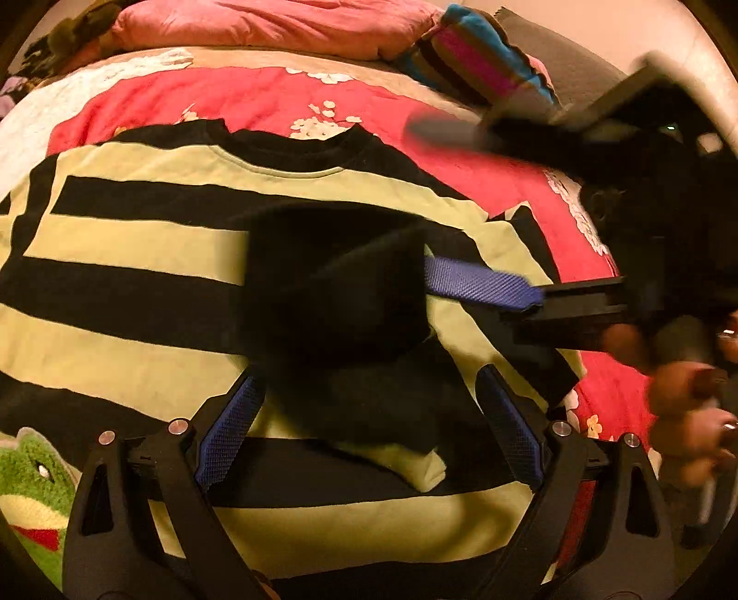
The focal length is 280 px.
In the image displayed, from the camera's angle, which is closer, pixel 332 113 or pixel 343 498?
pixel 343 498

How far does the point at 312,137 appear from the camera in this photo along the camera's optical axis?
251 millimetres

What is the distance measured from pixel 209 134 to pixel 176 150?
0.033m

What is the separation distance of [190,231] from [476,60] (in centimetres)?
70.3

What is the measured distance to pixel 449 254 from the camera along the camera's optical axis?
21.4cm

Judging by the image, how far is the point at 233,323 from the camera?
0.446ft

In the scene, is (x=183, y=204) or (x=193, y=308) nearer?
(x=193, y=308)

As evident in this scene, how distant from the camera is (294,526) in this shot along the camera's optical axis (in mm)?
80

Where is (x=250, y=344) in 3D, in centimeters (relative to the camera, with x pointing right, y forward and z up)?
(-5.7, 12.7, -2.4)

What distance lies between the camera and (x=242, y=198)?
0.181m

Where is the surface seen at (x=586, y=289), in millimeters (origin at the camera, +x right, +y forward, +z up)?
(96, 99, 2)

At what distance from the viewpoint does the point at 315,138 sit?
0.252 meters

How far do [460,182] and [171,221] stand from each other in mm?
290

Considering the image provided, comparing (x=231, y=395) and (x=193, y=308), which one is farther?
(x=193, y=308)

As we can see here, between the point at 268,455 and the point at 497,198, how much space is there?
34.9 centimetres

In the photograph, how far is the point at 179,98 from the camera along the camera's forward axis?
0.219 m

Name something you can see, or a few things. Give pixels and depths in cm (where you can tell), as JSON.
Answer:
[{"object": "pink pillow", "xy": [276, 27]}, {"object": "bed", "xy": [258, 96], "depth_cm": 26.3}, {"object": "green plush toy", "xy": [32, 480]}, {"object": "small shirt", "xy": [138, 286], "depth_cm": 12.2}]

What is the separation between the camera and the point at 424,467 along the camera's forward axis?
11.1 centimetres
